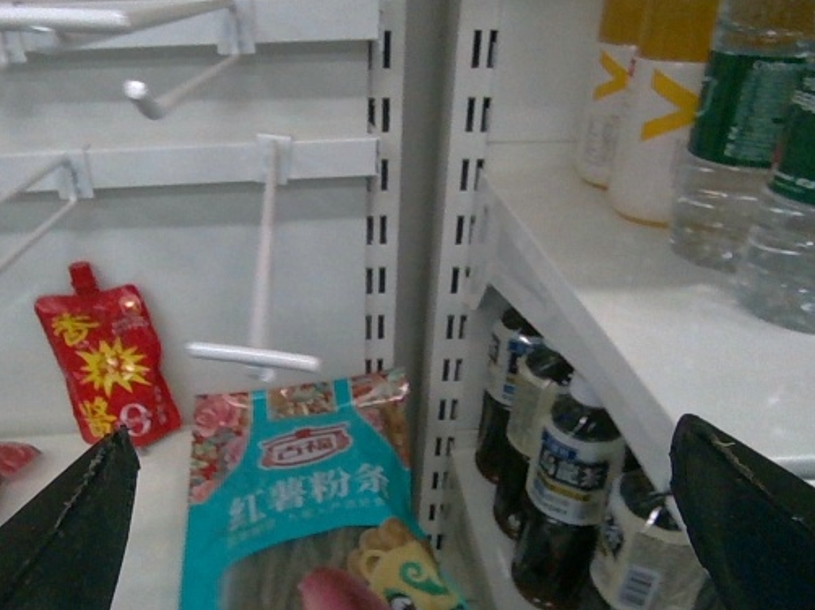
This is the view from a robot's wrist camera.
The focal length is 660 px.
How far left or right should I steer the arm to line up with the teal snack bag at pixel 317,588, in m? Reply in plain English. The off-center distance of the teal snack bag at pixel 317,588 from the gripper centerline is 0.022 meters left.
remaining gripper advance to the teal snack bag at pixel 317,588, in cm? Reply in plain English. Looking down the gripper's axis, the fingertips are behind the teal snack bag at pixel 317,588 by 19.0 centimeters.
